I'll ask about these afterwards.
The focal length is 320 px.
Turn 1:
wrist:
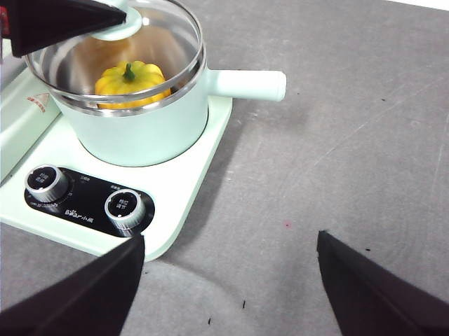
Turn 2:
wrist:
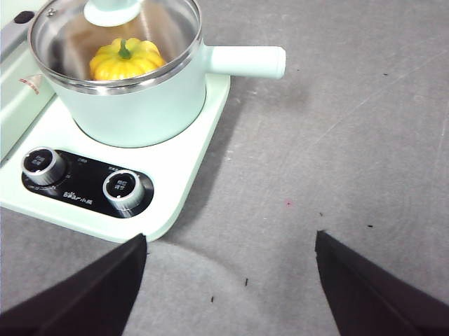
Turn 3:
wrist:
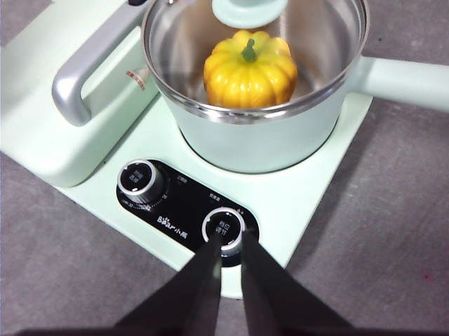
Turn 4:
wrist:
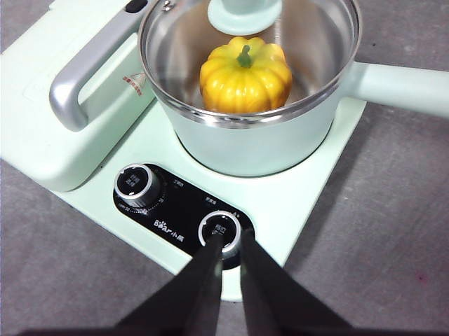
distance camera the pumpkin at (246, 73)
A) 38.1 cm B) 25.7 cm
B
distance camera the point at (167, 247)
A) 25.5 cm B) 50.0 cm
A
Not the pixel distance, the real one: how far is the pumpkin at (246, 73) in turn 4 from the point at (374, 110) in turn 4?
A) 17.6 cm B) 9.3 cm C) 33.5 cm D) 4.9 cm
A
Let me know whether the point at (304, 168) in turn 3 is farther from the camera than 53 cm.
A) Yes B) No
B
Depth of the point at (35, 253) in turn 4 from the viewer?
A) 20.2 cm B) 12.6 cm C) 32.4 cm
C
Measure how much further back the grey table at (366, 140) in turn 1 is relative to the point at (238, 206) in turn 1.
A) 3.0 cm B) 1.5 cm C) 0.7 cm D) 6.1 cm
D
